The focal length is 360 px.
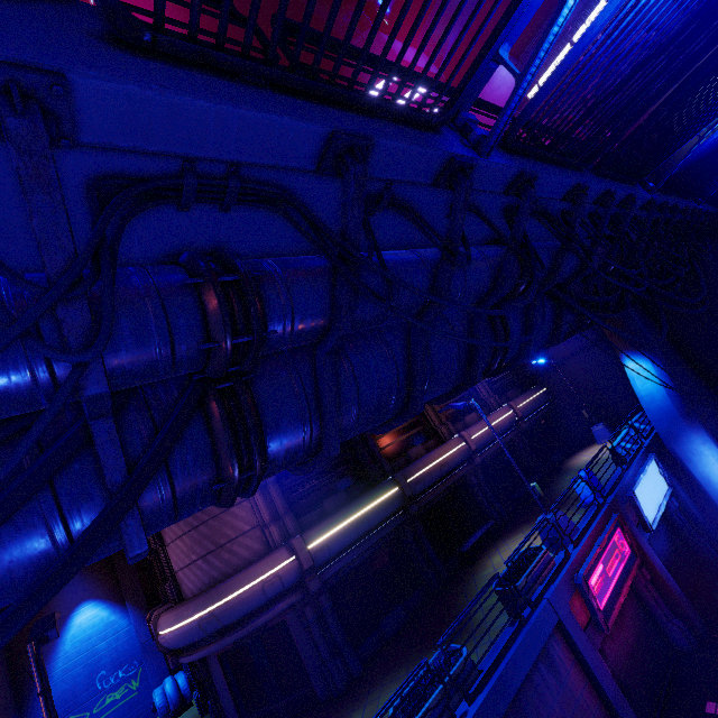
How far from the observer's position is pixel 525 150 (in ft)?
15.5

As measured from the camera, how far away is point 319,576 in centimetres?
1234

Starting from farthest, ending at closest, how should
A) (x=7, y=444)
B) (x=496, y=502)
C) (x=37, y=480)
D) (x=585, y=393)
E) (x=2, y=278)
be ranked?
(x=585, y=393) > (x=496, y=502) > (x=7, y=444) > (x=37, y=480) > (x=2, y=278)

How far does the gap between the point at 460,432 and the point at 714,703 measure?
1133 centimetres

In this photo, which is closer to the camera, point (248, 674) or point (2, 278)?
point (2, 278)

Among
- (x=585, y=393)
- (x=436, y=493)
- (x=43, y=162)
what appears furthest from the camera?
(x=585, y=393)

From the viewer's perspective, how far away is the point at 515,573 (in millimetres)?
9734

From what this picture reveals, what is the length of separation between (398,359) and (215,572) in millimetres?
11754

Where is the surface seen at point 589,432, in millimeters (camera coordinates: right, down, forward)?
(14851, 4733, 23125)

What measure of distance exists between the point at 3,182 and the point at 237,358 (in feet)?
5.65

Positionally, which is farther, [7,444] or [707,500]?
[707,500]

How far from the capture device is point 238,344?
2920 millimetres

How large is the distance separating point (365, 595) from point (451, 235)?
14156 millimetres

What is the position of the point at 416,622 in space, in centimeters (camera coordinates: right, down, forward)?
(210, 956, 1304)

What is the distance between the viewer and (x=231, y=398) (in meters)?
3.41

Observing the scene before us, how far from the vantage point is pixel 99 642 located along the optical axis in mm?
18703

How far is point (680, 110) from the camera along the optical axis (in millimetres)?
6070

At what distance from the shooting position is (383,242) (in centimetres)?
454

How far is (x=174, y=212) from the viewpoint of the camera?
2.67 m

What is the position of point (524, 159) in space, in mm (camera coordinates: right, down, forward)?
(2177, -2620, 4723)

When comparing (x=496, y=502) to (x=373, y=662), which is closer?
(x=373, y=662)

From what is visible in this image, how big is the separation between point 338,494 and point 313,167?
1380 cm

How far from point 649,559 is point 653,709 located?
13.4 ft
